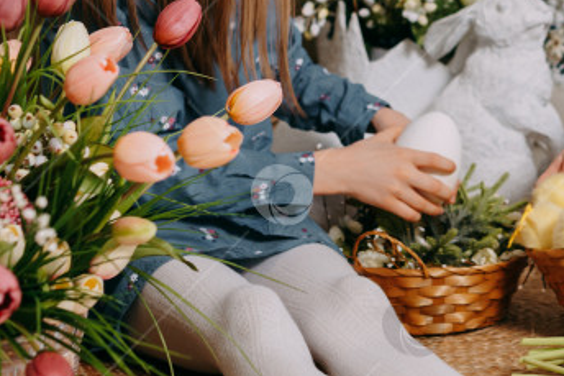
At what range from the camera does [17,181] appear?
0.86 meters

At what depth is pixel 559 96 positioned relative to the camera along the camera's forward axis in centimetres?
202

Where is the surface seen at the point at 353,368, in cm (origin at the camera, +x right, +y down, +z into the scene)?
(7, 17, 110)

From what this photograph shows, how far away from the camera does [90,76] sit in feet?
2.64

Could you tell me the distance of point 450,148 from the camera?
1.41 meters

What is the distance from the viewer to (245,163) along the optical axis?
1282 mm

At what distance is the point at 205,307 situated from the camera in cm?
114

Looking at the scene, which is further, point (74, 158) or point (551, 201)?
point (551, 201)

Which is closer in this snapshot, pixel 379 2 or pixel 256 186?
pixel 256 186

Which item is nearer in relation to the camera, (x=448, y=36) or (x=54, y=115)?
(x=54, y=115)

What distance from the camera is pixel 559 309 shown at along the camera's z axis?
146 cm

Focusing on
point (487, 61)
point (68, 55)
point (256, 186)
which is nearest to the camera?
point (68, 55)

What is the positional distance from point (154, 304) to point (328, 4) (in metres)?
0.67

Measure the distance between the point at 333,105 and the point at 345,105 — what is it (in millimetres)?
16

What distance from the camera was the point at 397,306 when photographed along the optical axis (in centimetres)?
135

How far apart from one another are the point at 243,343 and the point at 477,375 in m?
0.30

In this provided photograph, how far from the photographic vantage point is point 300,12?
1704 millimetres

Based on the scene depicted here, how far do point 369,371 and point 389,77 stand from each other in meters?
0.64

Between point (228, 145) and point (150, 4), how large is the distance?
0.53 metres

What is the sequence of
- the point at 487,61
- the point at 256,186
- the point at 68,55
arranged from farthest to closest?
the point at 487,61 > the point at 256,186 > the point at 68,55

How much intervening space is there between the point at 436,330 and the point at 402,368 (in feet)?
0.95

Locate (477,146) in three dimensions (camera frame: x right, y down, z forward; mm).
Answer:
(259, -54, 1530)

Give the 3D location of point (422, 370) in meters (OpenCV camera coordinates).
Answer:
(0.13, 0.16, 1.06)
